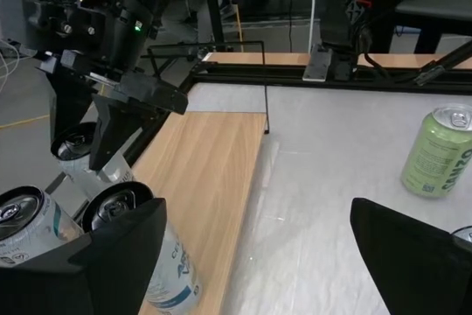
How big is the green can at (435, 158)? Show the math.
Actual size ≈ 13.0 cm
Edge pixels: (414, 193), (468, 106)
Apparent size = √((468 − 414)² + (193 − 106)²) = 102 px
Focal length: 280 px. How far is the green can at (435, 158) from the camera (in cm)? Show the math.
Distance = focal length × actual size / apparent size = 280 × 13.0 / 102 = 35.7 cm
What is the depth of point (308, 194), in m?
0.438
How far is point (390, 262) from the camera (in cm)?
8.3
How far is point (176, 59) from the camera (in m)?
2.919
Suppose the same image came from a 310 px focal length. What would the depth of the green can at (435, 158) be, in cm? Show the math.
Distance = focal length × actual size / apparent size = 310 × 13.0 / 102 = 39.5 cm
